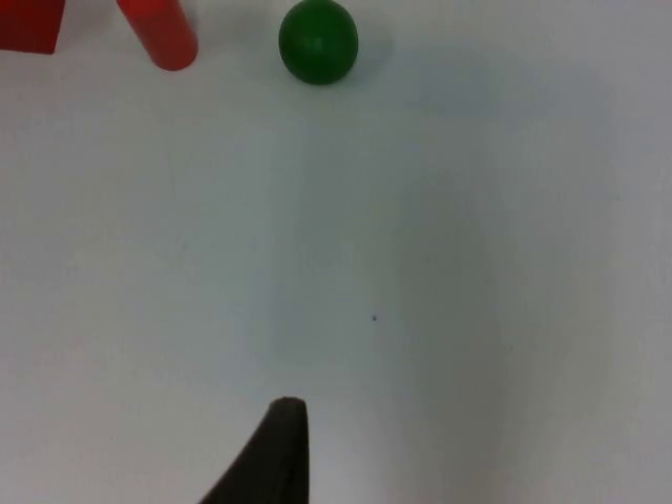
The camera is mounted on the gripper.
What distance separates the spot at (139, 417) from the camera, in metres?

The depth is 0.336 m.

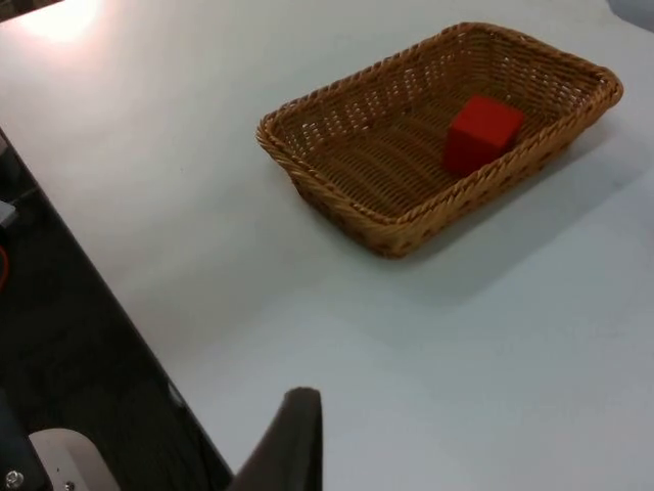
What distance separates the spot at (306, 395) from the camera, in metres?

The depth is 0.110 m.

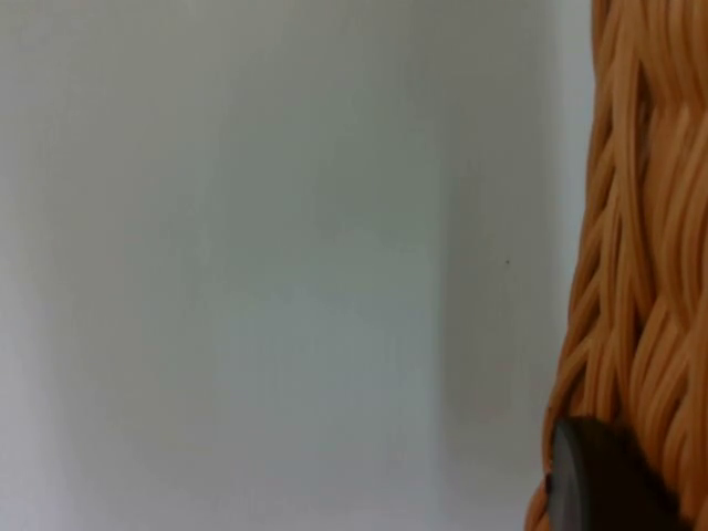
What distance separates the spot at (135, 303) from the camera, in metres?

The depth is 0.230 m.

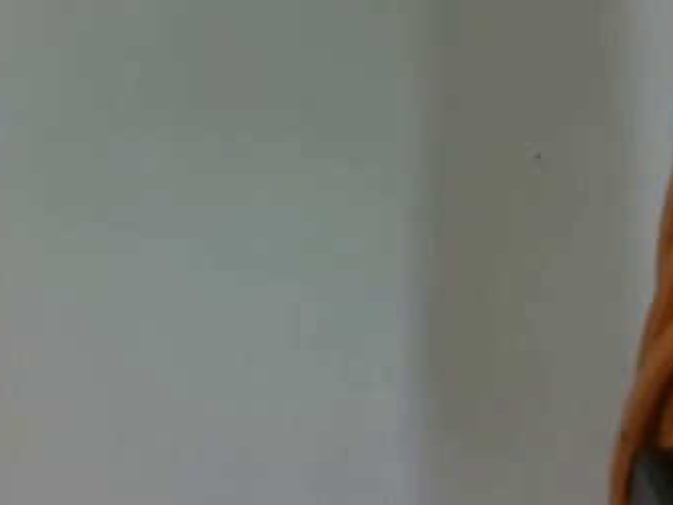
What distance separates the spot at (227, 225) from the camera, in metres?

The depth is 0.261 m.

